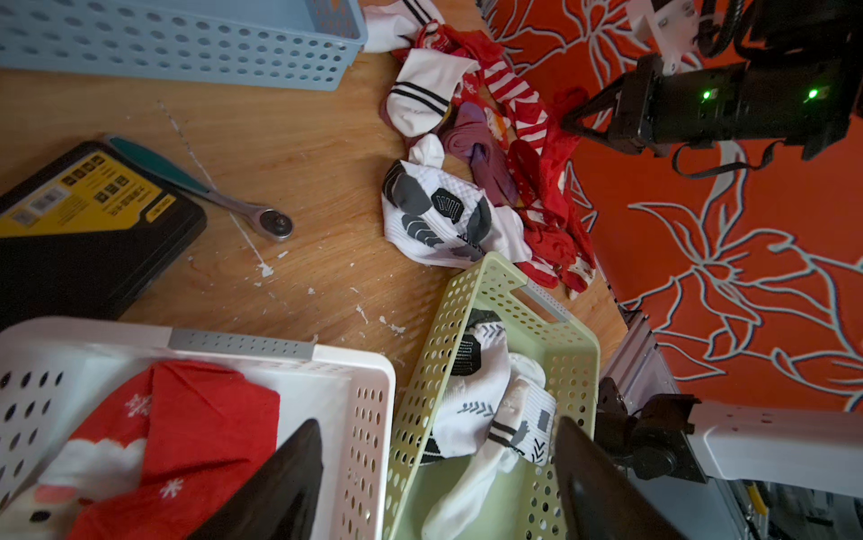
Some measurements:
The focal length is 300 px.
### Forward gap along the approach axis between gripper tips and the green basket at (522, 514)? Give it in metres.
0.12 m

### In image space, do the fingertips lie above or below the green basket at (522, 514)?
Above

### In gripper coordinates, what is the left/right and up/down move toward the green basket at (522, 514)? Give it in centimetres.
Right: 10 cm, then down: 31 cm

